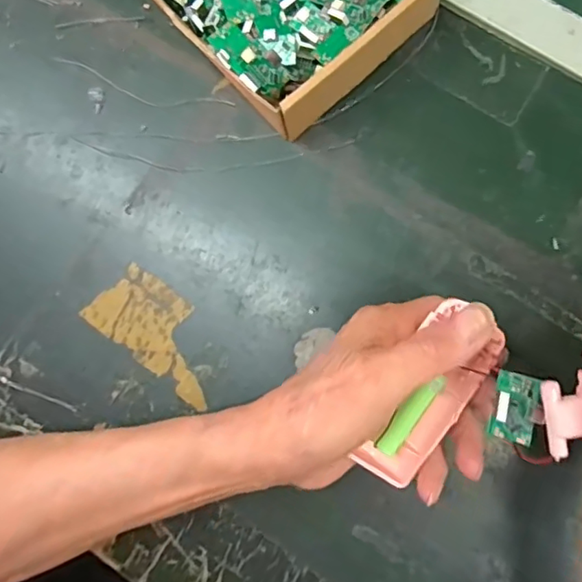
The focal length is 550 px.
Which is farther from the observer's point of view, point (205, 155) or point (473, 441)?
point (205, 155)

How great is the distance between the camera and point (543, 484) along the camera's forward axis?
1.093 feet

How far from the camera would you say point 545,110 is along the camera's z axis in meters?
0.33

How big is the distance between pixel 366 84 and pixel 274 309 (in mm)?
158

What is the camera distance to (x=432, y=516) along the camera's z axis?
1.095ft

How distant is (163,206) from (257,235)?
6.3 cm

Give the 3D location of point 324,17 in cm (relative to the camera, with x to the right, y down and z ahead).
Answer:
(2.2, -17.4, 32.3)

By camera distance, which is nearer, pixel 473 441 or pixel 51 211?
pixel 473 441

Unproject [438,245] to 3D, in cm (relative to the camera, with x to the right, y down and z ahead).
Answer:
(9.5, -3.1, 34.0)

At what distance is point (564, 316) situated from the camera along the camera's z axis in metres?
0.32

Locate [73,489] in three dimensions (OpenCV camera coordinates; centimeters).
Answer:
(-10.1, 9.0, 28.9)

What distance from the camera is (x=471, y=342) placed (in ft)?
0.82

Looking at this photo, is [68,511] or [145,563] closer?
[68,511]

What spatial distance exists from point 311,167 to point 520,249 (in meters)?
0.14

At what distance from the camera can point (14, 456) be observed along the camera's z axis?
0.975 feet

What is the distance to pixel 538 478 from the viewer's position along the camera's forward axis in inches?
13.12

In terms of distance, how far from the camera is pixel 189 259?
349mm

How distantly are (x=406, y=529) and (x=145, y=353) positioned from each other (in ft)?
0.60

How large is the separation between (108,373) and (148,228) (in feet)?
0.29

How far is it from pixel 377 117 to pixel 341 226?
0.08m

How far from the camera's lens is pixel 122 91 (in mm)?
357
